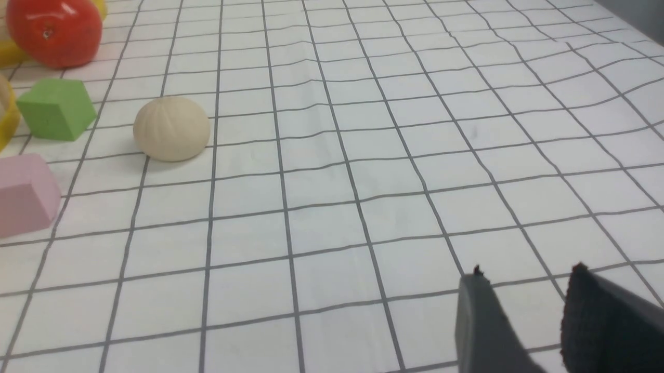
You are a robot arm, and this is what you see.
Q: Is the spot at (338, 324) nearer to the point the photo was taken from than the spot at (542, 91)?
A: Yes.
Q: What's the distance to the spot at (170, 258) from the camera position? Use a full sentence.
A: Measured from the camera, the spot at (170, 258) is 28.3 cm away.
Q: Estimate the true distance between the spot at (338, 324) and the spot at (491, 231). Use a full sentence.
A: The direct distance between the spot at (338, 324) and the spot at (491, 231) works out to 11.4 cm.
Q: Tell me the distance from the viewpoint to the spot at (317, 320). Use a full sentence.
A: Measured from the camera, the spot at (317, 320) is 24.7 cm away.
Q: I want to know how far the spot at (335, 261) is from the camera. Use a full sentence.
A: In this image, the depth of the spot at (335, 261) is roughly 27.6 cm.
